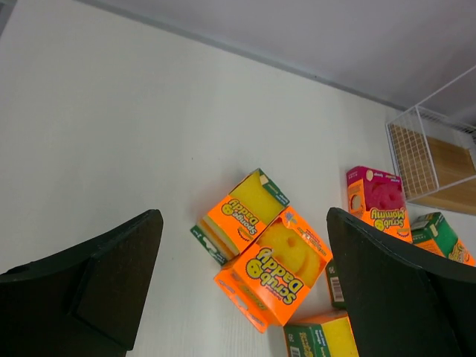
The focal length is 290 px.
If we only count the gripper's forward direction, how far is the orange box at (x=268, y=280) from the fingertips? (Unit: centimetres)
6 centimeters.
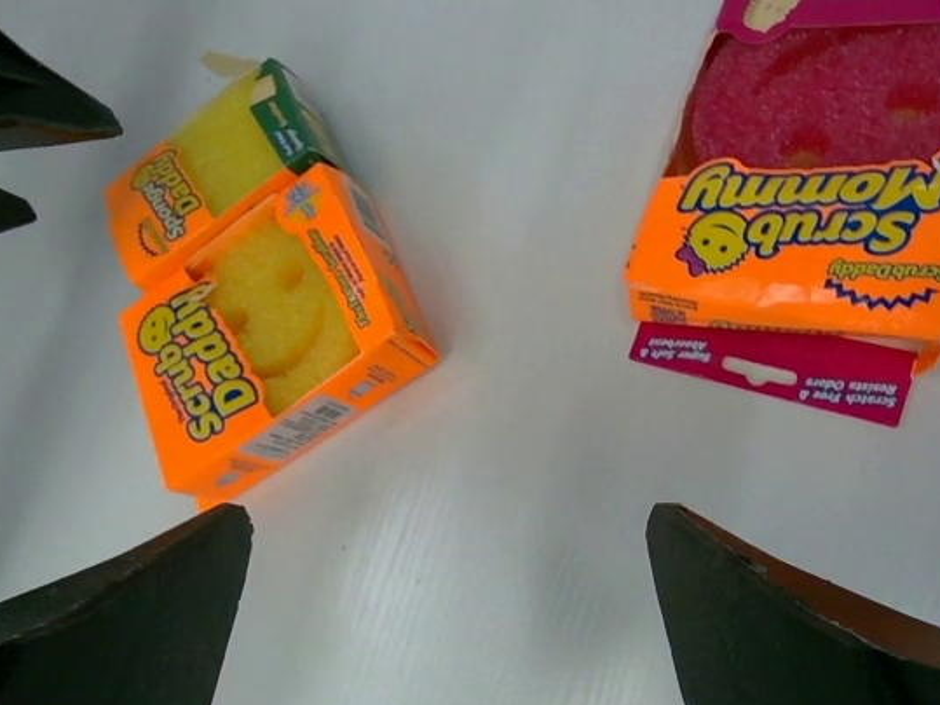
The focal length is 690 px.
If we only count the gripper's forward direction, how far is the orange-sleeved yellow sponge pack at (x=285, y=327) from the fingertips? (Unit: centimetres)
15 centimeters.
